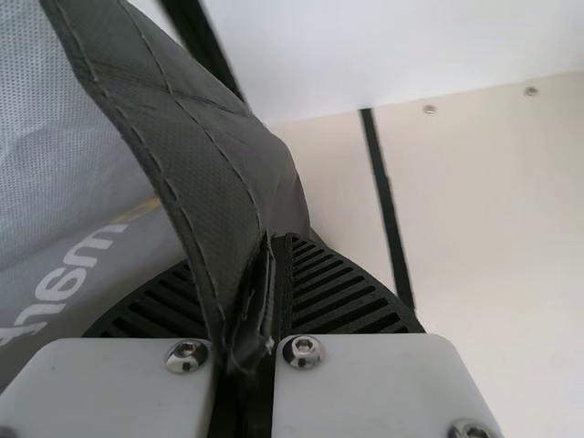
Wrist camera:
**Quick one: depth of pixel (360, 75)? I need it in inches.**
Depth: 18.3 inches.

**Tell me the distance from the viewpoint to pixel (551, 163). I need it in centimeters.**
46.3 centimeters or so.

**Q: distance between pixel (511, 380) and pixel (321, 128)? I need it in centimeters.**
About 39.8 centimeters, straight-line.

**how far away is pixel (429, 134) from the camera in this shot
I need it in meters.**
Roughly 0.505 meters from the viewpoint.

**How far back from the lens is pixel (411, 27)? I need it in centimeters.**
It's roughly 40.1 centimeters from the lens.

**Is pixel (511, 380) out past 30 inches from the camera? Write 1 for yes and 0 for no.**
0

